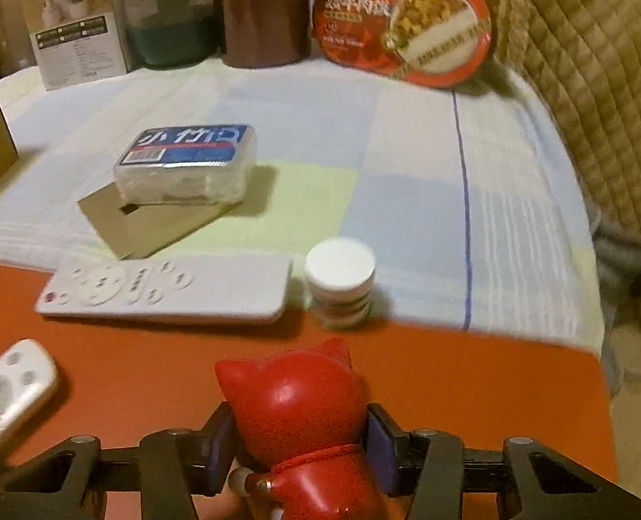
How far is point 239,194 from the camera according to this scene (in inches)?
10.19

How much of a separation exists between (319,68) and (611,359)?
21.51 inches

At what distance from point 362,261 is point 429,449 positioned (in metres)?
0.115

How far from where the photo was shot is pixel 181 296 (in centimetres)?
20.0

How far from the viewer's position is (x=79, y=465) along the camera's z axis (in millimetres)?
67

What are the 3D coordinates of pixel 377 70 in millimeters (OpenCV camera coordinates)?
(62, -206, 436)

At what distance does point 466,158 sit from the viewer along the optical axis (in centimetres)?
31.7

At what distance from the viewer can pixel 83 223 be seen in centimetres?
27.0

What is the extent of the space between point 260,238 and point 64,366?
0.428 feet

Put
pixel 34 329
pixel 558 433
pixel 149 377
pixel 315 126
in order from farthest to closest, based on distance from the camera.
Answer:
pixel 315 126, pixel 34 329, pixel 149 377, pixel 558 433

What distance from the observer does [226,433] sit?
0.105 meters

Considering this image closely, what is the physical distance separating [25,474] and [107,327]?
155 millimetres

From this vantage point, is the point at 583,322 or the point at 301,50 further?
the point at 301,50

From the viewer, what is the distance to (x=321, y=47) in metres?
0.463

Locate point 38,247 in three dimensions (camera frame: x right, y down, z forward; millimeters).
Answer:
(-192, -14, 254)

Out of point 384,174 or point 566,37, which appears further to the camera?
point 566,37

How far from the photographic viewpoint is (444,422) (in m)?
0.169
